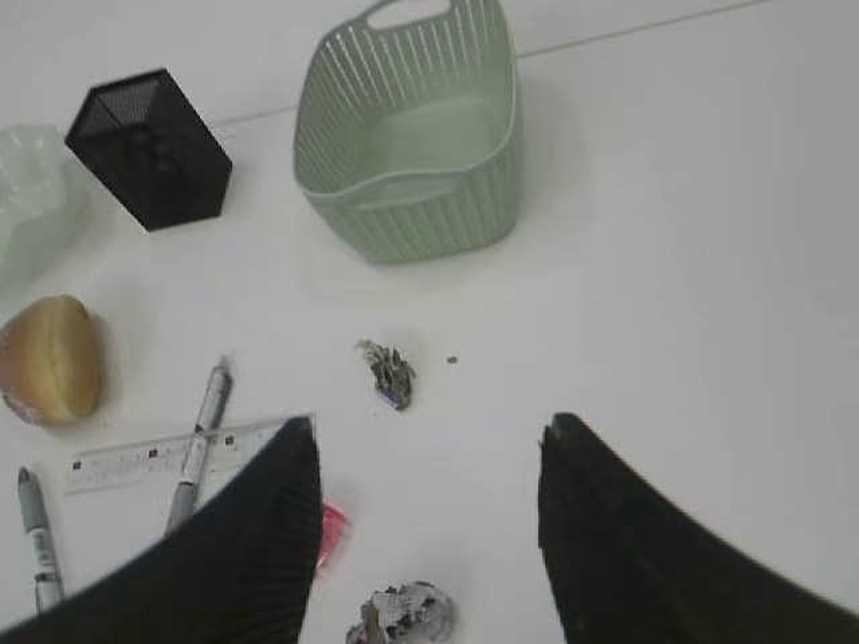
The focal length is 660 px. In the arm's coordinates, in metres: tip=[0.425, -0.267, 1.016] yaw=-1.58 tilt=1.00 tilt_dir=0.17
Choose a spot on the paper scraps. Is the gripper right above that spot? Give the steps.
Paper scraps: pixel (387, 374)
Going straight down, the gripper lands at: (552, 601)
Offset right in the image ≈ -0.087 m
Offset up in the image ≈ 0.133 m
Image right, in the arm's axes = (cos(yaw), sin(yaw)) = (cos(-1.58), sin(-1.58)) = (-0.009, -1.000)
Image up, in the arm's axes = (-sin(yaw), cos(yaw)) = (1.000, -0.009)
Move = offset right × image right + offset up × image up = -0.087 × (-0.009, -1.000) + 0.133 × (1.000, -0.009) = (0.134, 0.086) m
Target = tip + move = (0.425, -0.267) + (0.134, 0.086) = (0.559, -0.181) m
Length of the move = √(0.134² + 0.086²) = 0.159 m
Lined up (within 0.02 m)? 0.159 ≥ 0.02, so no
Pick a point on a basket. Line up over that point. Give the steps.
Basket: pixel (430, 216)
Going straight down, the gripper lands at: (552, 601)
Offset right in the image ≈ -0.049 m
Offset up in the image ≈ 0.225 m
Image right, in the arm's axes = (cos(yaw), sin(yaw)) = (cos(-1.58), sin(-1.58)) = (-0.009, -1.000)
Image up, in the arm's axes = (-sin(yaw), cos(yaw)) = (1.000, -0.009)
Move = offset right × image right + offset up × image up = -0.049 × (-0.009, -1.000) + 0.225 × (1.000, -0.009) = (0.225, 0.047) m
Target = tip + move = (0.425, -0.267) + (0.225, 0.047) = (0.650, -0.220) m
Length of the move = √(0.225² + 0.047²) = 0.230 m
Lined up before moving (within 0.02 m)? 0.230 ≥ 0.02, so no
